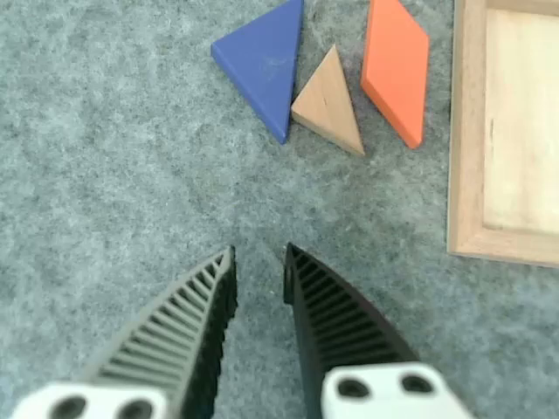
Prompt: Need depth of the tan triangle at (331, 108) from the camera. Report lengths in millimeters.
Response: 155 millimeters from the camera.

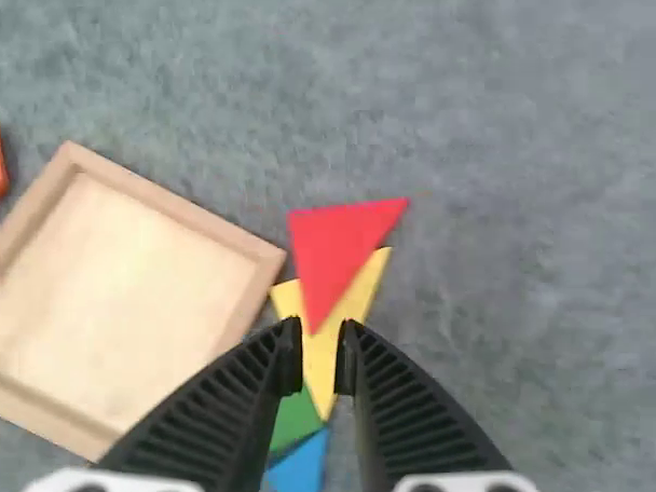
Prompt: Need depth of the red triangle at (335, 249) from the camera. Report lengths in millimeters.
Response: 252 millimeters from the camera.

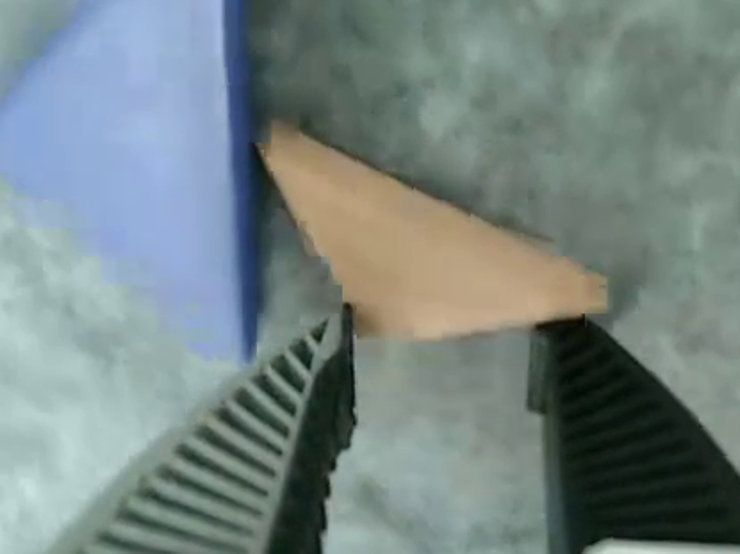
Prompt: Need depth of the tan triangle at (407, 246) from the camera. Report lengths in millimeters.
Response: 108 millimeters from the camera.

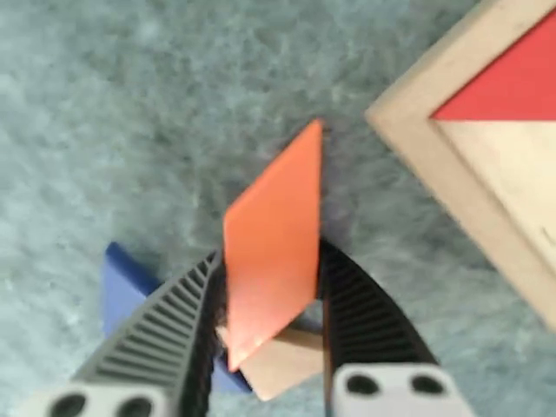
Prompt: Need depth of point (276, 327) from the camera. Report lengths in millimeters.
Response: 116 millimeters from the camera.

